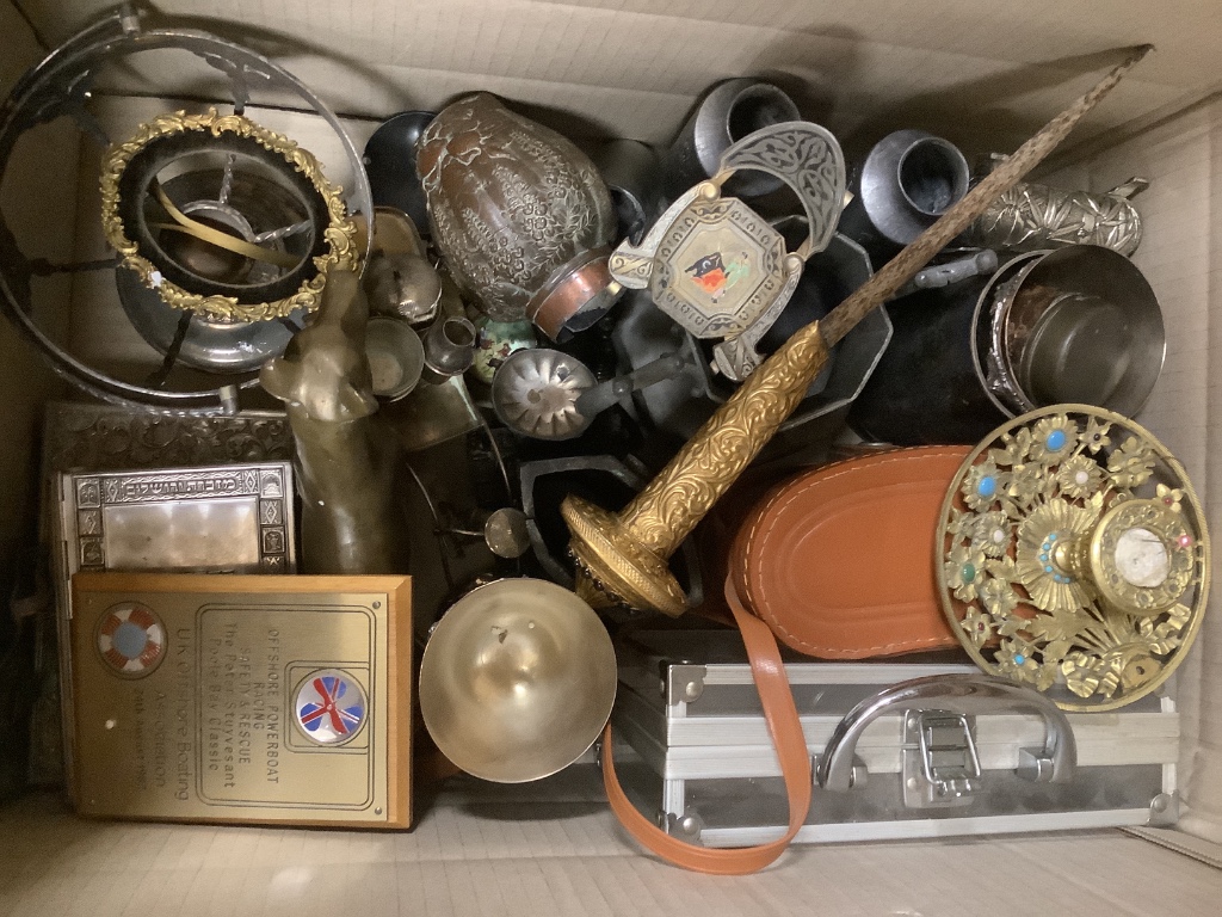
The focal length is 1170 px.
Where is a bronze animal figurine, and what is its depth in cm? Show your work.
Position in the image: (340, 439)
Endpoints: (327, 277), (357, 571)
Span in the image = sqrt((357 - 327)**2 + (571 - 277)**2) = 296 px
Physical span ~ 13.4 cm
Depth = focal length * physical span / span in the image = 1170 * 13.4 / 296 = 53.0 cm
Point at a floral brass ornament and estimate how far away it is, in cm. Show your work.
Position in the image: (1074, 557)
Endpoints: (1037, 412), (1114, 708)
Span in the image = sqrt((1114 - 1037)**2 + (708 - 412)**2) = 306 px
Physical span ~ 15.3 cm
Depth = focal length * physical span / span in the image = 1170 * 15.3 / 306 = 58.5 cm
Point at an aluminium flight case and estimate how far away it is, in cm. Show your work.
Position in the image: (892, 757)
Endpoints: (612, 722), (1174, 776)
Span in the image = sqrt((1174 - 612)**2 + (776 - 722)**2) = 565 px
Physical span ~ 28.1 cm
Depth = focal length * physical span / span in the image = 1170 * 28.1 / 565 = 58.2 cm
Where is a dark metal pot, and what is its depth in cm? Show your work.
Position in the image: (1016, 349)
Endpoints: (857, 400), (1158, 302)
Span in the image = sqrt((1158 - 857)**2 + (400 - 302)**2) = 317 px
Physical span ~ 16.4 cm
Depth = focal length * physical span / span in the image = 1170 * 16.4 / 317 = 60.5 cm
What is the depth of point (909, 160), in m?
0.601
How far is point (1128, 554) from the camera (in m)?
0.582
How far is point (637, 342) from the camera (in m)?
0.626
